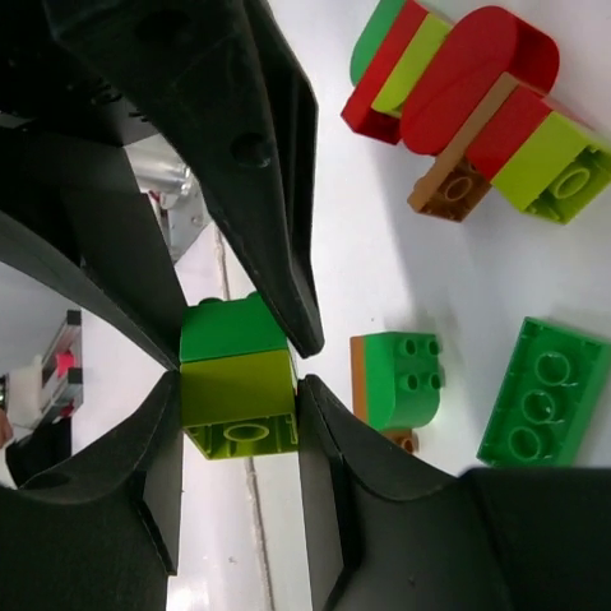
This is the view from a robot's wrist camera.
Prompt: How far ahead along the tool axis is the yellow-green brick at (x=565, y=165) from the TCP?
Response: About 0.07 m, forward only.

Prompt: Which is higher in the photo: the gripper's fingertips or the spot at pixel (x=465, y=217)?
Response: The spot at pixel (x=465, y=217) is higher in the photo.

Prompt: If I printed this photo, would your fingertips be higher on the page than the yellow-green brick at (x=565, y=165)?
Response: No.

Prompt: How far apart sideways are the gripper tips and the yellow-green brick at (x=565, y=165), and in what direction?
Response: It comes to 0.11 m right.

